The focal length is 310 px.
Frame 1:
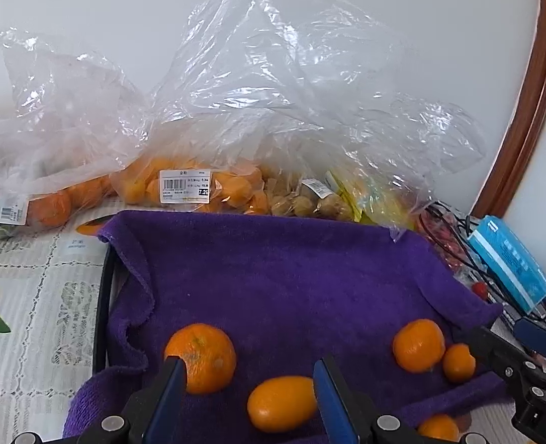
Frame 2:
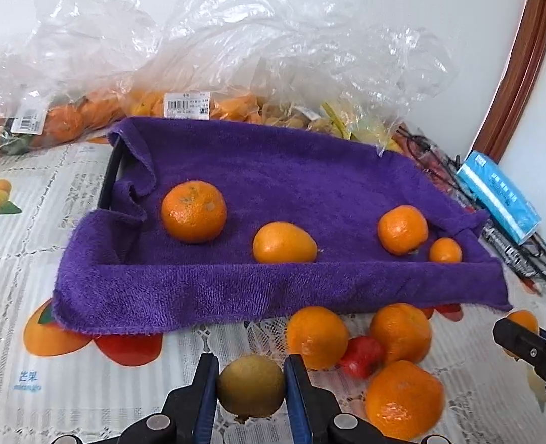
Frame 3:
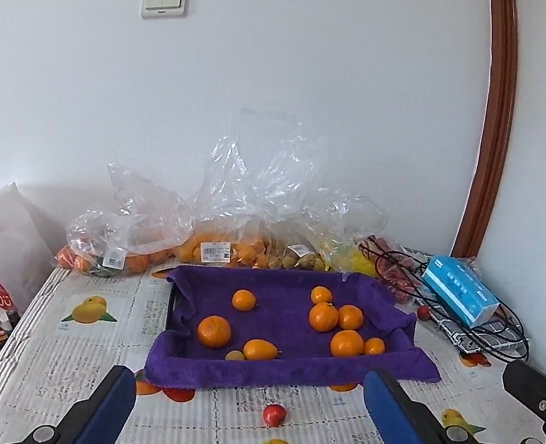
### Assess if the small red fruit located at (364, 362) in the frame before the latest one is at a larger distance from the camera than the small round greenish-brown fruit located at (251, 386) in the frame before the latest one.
Yes

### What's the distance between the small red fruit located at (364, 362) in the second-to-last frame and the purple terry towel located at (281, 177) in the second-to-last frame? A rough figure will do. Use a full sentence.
The 3D distance between the small red fruit located at (364, 362) in the second-to-last frame and the purple terry towel located at (281, 177) in the second-to-last frame comes to 20 centimetres.

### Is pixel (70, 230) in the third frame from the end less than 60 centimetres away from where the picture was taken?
Yes

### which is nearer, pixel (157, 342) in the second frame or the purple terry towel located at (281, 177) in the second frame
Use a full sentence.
Between pixel (157, 342) in the second frame and the purple terry towel located at (281, 177) in the second frame, the one that comes first in depth is pixel (157, 342) in the second frame.

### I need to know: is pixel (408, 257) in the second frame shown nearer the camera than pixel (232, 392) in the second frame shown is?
No

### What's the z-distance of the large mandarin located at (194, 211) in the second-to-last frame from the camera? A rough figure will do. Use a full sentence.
The large mandarin located at (194, 211) in the second-to-last frame has a depth from the camera of 18 centimetres.

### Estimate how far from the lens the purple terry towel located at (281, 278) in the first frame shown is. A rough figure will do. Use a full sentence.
Seen from the camera, the purple terry towel located at (281, 278) in the first frame shown lies at a depth of 27 centimetres.

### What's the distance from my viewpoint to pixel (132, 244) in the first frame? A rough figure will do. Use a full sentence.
Judging by eye, pixel (132, 244) in the first frame is 23 centimetres from the camera.

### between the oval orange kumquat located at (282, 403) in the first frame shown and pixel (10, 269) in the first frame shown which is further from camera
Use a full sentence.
Of the oval orange kumquat located at (282, 403) in the first frame shown and pixel (10, 269) in the first frame shown, the more distant from the viewpoint is pixel (10, 269) in the first frame shown.

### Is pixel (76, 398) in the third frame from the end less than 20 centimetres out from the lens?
Yes

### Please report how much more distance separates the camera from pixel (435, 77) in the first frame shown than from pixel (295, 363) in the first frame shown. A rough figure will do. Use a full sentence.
From the camera, pixel (435, 77) in the first frame shown is more distant than pixel (295, 363) in the first frame shown by 25 centimetres.

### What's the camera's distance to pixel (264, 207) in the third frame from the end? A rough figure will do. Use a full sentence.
Seen from the camera, pixel (264, 207) in the third frame from the end lies at a depth of 35 centimetres.

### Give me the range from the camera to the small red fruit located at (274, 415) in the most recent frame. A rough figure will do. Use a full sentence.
Along the camera's viewing axis, the small red fruit located at (274, 415) in the most recent frame is 27 centimetres out.

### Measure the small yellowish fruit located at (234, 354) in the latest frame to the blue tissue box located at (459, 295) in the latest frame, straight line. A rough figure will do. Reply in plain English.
Straight-line distance, the small yellowish fruit located at (234, 354) in the latest frame to the blue tissue box located at (459, 295) in the latest frame: 43 centimetres.

